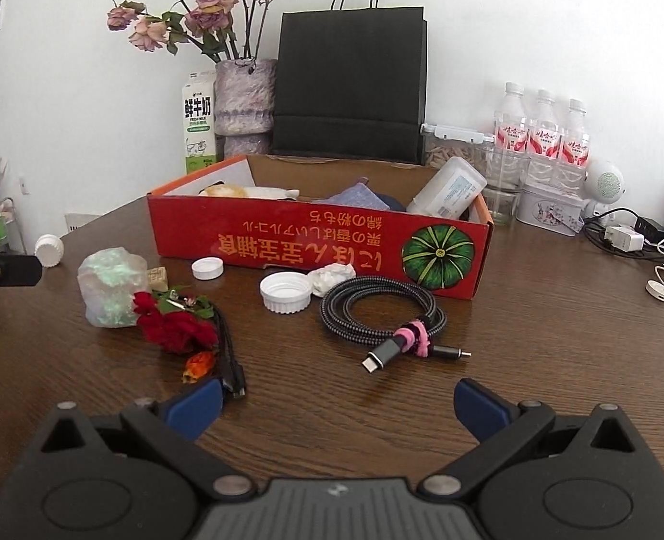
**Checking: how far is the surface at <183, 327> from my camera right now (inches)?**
7.9 inches.

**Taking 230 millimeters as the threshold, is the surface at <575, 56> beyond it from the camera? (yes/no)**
Yes.

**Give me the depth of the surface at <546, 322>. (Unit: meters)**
0.266 meters.

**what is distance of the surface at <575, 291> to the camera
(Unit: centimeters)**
31.5 centimeters.

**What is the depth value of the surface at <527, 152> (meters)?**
0.528 meters.

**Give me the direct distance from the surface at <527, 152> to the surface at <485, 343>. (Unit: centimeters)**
44.8 centimeters.

